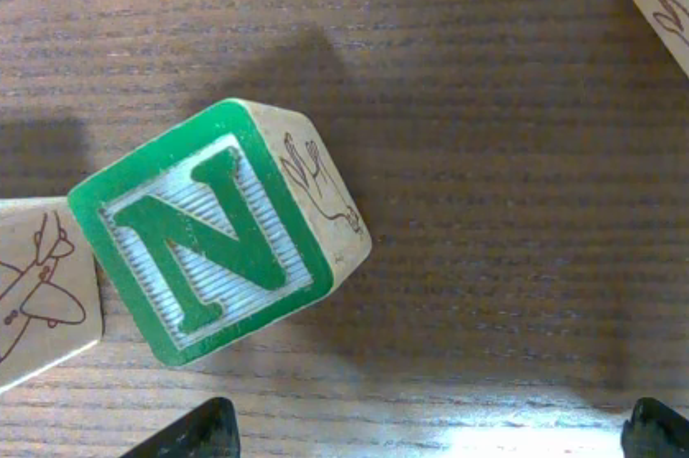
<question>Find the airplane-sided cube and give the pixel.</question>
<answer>(2,301)</answer>
